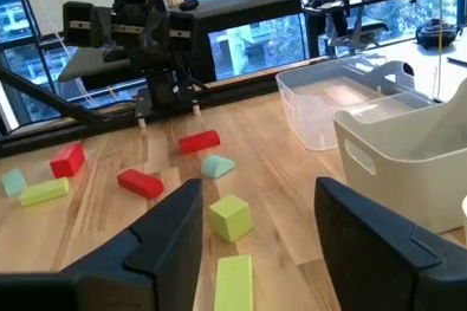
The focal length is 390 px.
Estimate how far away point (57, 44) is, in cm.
327.5
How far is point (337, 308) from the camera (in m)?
0.285
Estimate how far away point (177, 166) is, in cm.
55.6
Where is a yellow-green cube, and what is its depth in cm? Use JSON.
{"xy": [228, 209], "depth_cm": 37.8}
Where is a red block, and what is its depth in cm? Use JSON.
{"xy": [134, 180], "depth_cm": 50.7}
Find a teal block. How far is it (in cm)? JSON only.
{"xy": [215, 166], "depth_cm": 50.7}
